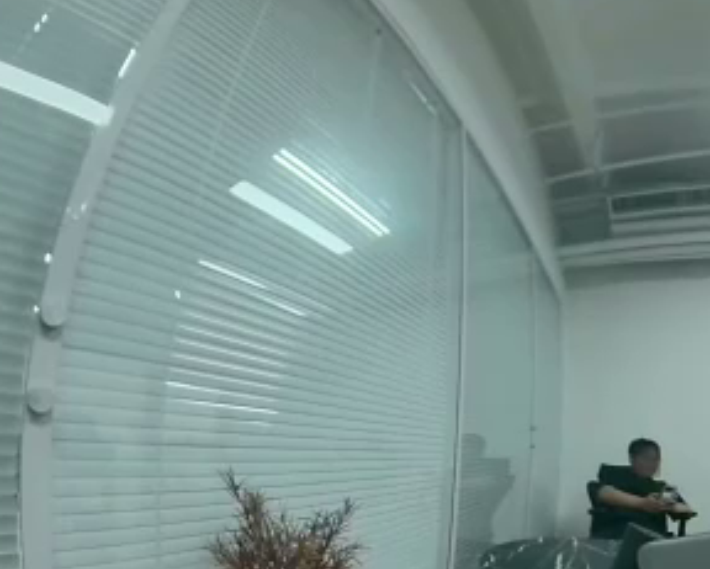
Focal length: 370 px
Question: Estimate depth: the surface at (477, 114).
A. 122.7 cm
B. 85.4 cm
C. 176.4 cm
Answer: C.

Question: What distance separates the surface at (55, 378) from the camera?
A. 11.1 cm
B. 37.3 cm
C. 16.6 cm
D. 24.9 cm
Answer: B.

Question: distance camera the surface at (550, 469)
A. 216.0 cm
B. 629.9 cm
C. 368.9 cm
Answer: A.

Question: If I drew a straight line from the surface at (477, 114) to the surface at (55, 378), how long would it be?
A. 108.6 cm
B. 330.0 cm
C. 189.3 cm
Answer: C.

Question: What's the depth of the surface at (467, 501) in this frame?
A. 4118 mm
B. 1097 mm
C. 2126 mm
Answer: B.

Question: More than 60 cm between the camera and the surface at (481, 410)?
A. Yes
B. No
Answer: A.

